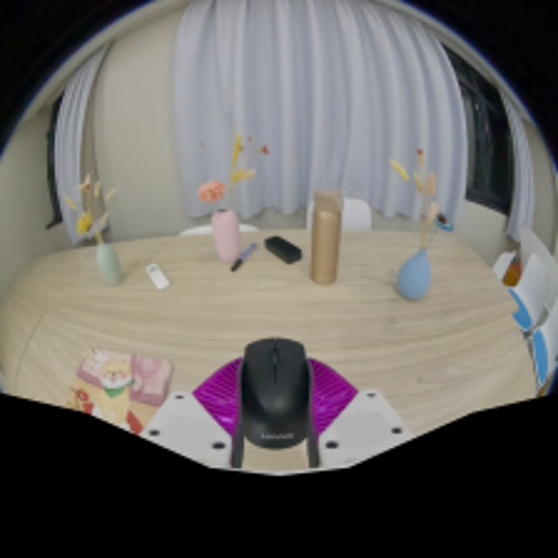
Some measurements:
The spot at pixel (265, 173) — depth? ~101.9 cm
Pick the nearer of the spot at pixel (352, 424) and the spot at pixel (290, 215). The spot at pixel (352, 424)
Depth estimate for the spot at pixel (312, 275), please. ~51.9 cm
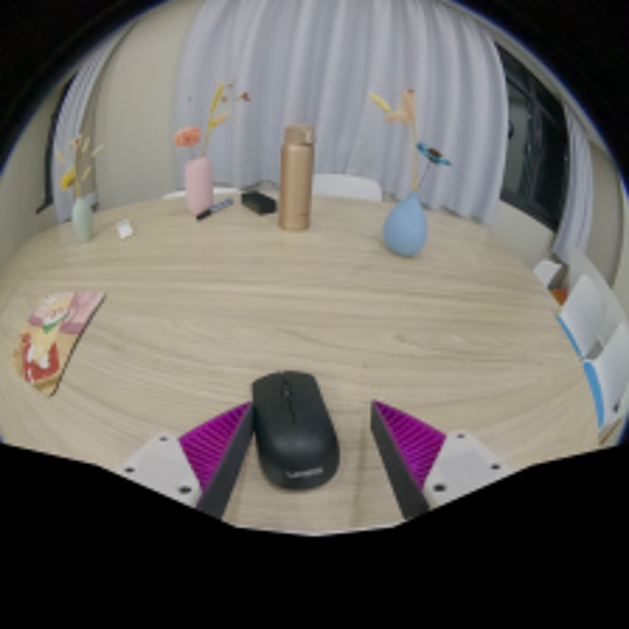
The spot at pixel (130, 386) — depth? ~18.9 cm
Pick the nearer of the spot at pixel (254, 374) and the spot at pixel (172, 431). The spot at pixel (172, 431)
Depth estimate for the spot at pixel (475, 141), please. ~78.2 cm
